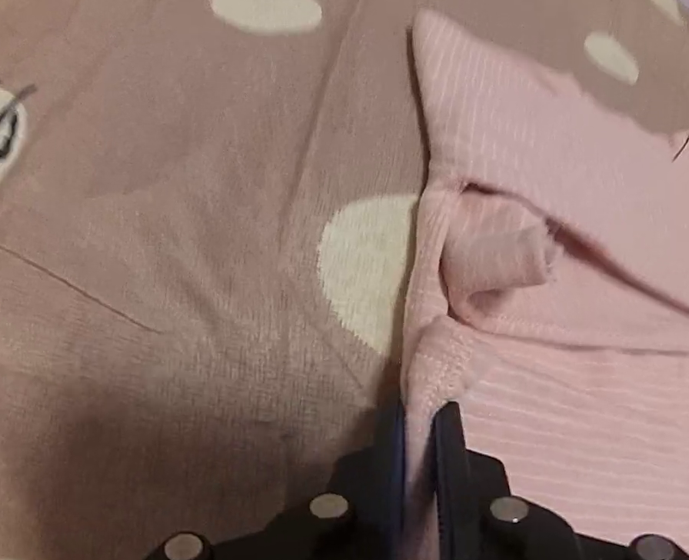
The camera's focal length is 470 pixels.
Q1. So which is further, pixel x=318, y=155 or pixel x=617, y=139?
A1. Pixel x=617, y=139 lies farther out.

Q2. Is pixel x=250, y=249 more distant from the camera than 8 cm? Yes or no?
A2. Yes

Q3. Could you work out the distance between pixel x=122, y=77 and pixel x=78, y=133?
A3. It's about 3.9 cm.

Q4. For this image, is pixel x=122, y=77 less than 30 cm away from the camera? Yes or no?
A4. Yes

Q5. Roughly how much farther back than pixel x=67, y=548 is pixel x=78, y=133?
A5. That's about 6.9 cm.

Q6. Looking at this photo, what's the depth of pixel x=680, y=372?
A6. It's 17.8 cm away.

